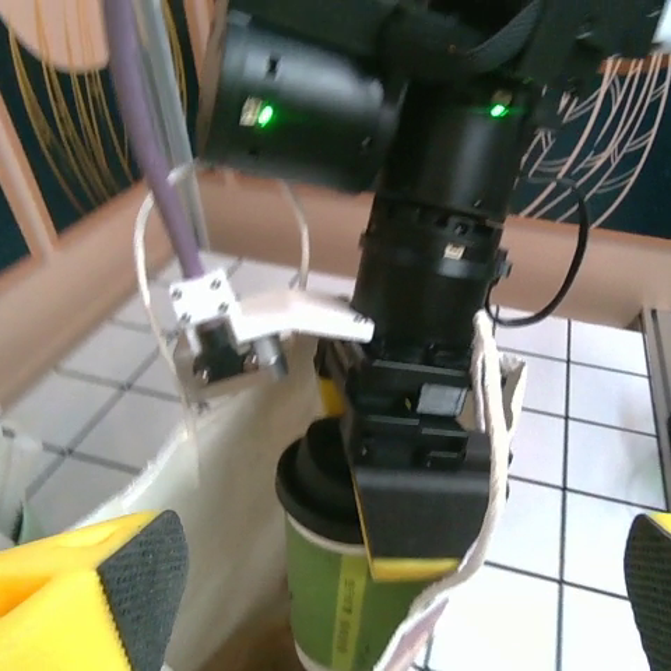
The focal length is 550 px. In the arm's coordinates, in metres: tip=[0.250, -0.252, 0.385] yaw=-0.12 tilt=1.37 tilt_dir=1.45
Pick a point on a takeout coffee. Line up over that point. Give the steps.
Takeout coffee: pixel (319, 585)
Where the gripper would land: below the image
Error right in the image ~ -0.032 m
Error up in the image ~ 0.076 m
Image right, in the arm's axes = (cos(yaw), sin(yaw)) = (cos(-0.12), sin(-0.12)) = (0.993, -0.120)
Image up, in the arm's axes = (-sin(yaw), cos(yaw)) = (0.120, 0.993)
Move = error right * image right + error up * image up = -0.032 * (0.993, -0.120) + 0.076 * (0.120, 0.993) = (-0.023, 0.079) m
New position = tip + move = (0.250, -0.252) + (-0.023, 0.079) = (0.227, -0.173) m
Length of the move = sqrt((-0.023)**2 + 0.079**2) = 0.082 m
Lined up already (within 0.02 m)? 0.082 >= 0.02, so no
